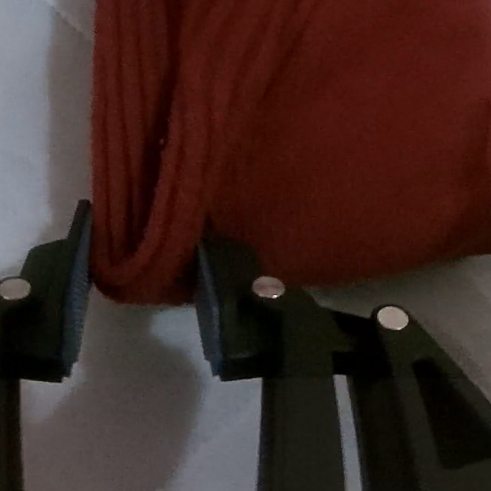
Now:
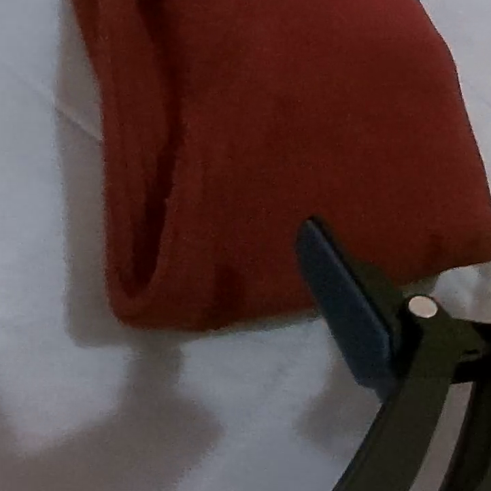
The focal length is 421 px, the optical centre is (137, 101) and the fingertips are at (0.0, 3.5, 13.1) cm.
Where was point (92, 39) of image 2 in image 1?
out of view
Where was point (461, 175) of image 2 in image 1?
out of view
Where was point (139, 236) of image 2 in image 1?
[133, 191]
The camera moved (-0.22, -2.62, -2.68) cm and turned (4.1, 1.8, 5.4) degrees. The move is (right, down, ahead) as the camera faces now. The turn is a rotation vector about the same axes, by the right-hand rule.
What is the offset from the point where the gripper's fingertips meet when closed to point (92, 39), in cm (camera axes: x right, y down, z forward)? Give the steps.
Match in image 1: out of view, so can't triangulate
Estimated depth ≈ 24.5 cm
Right of the camera = (x - centre x) · depth / focal length = (92 - 137) · 24.5 / 421 = -2.6 cm
Down from the camera = (y - centre y) · depth / focal length = (39 - 101) · 24.5 / 421 = -3.6 cm
From the fingertips = (right, down, depth) - fingertips = (-2.6, -3.6, 24.5) - (0.0, 3.5, 13.1) = (-2.6, -7.1, 11.4) cm
Is that point where the fingertips would close? no
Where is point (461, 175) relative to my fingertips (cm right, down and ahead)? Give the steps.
Match in image 1: out of view, so can't triangulate
Estimated depth ≈ 16.0 cm
Right of the camera ≈ 16.1 cm
Down from the camera ≈ 3.7 cm
From the fingertips = (right, down, depth) - fingertips = (16.1, 3.7, 16.0) - (0.0, 3.5, 13.1) = (16.1, 0.2, 2.9) cm
Is that point where the fingertips would close? no
